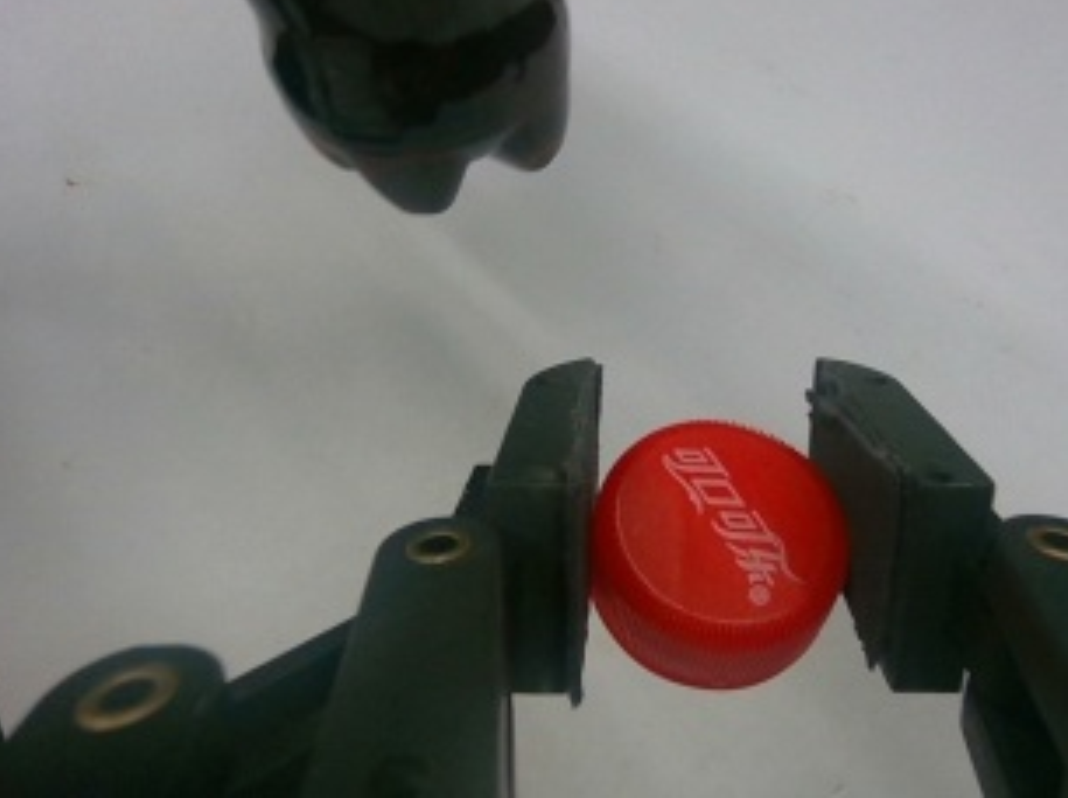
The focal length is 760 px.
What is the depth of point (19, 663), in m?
0.192
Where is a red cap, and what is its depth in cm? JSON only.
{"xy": [716, 547], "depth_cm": 8.2}
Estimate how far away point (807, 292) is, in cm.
24.0
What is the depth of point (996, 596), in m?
0.068
